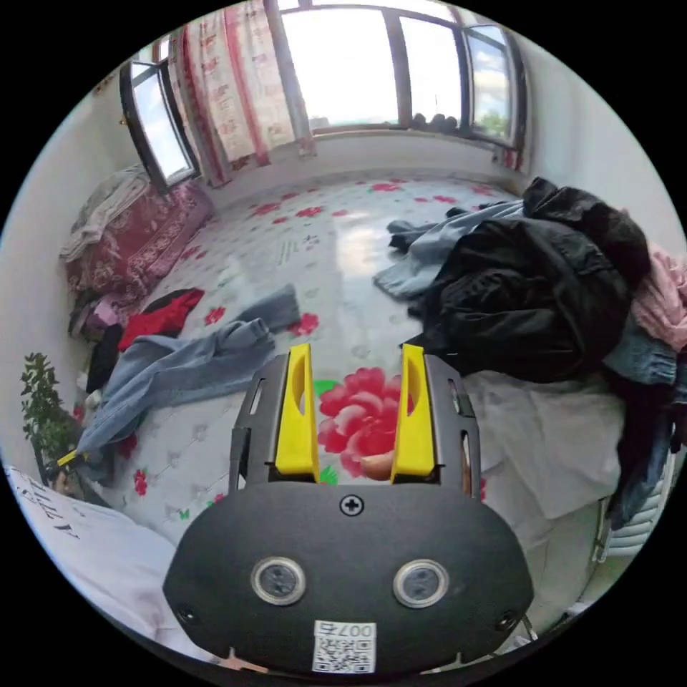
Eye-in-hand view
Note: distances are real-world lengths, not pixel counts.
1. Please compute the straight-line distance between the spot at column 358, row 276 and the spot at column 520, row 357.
about 408 millimetres
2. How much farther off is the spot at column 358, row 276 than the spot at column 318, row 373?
about 131 millimetres
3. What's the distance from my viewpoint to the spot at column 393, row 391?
about 333 millimetres
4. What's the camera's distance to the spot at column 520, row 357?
about 222 millimetres
